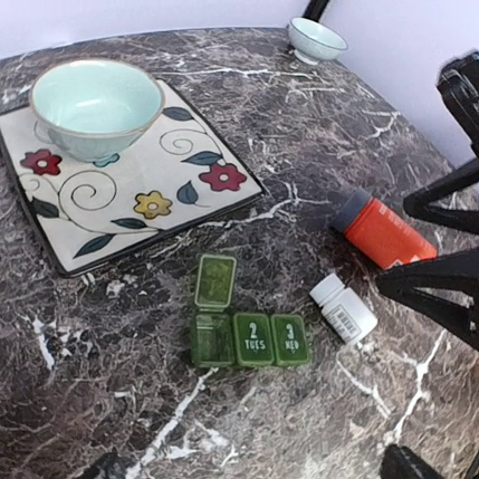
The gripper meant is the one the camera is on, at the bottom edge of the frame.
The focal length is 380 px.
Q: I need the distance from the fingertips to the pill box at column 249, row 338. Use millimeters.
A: ~179 mm
